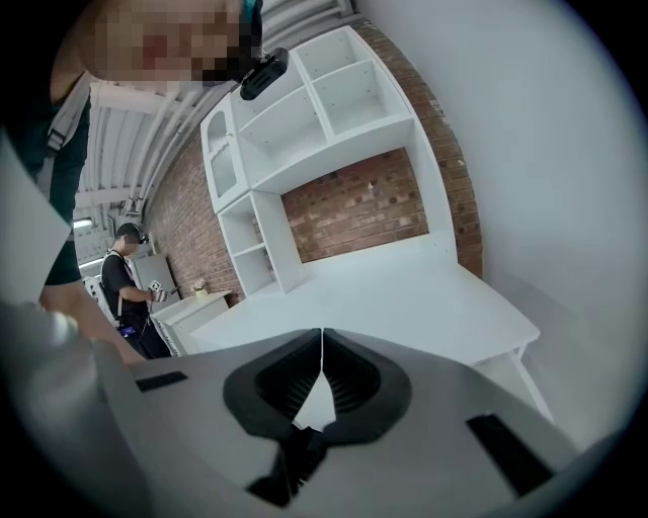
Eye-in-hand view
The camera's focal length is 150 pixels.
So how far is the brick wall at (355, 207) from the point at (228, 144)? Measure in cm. 73.2 cm
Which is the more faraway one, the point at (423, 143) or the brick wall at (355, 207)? the brick wall at (355, 207)
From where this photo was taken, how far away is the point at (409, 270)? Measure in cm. 50.9 cm
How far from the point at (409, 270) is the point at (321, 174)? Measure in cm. 58.9 cm
